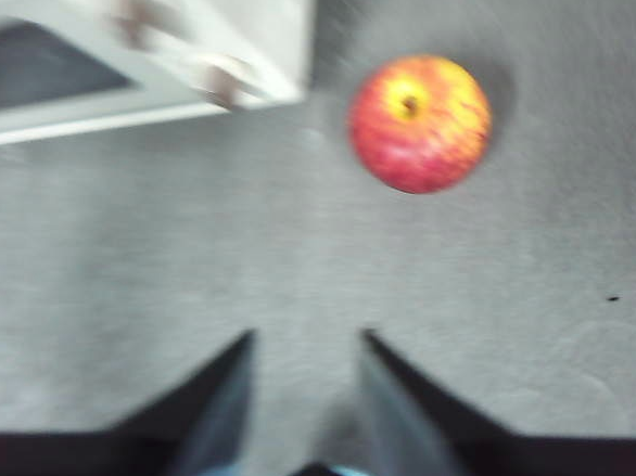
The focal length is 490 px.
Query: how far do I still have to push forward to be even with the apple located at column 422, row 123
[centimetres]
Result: 14
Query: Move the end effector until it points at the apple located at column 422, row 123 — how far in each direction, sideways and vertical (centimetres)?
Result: right by 6 / up by 4
